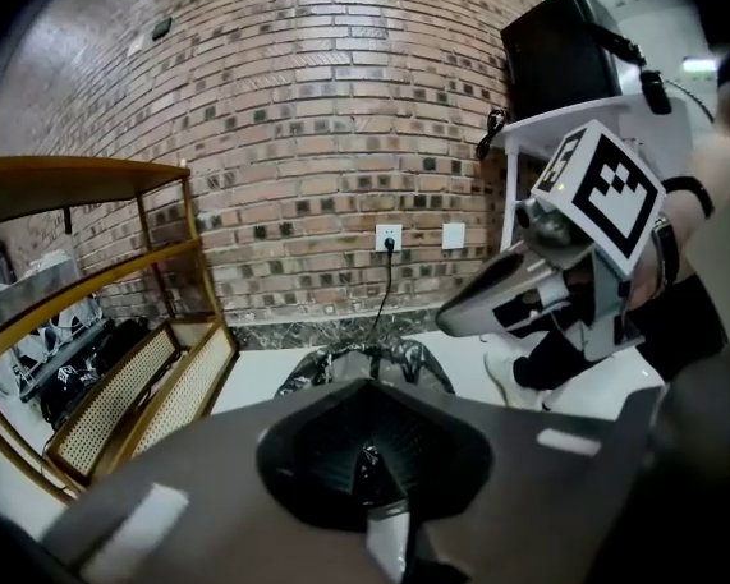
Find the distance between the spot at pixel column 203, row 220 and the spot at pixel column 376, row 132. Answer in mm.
621
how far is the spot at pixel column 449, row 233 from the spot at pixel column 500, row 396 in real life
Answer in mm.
556
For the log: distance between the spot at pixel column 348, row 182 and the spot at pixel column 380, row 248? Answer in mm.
233
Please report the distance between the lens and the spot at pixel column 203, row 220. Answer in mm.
504
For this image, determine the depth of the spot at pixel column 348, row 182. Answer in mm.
534
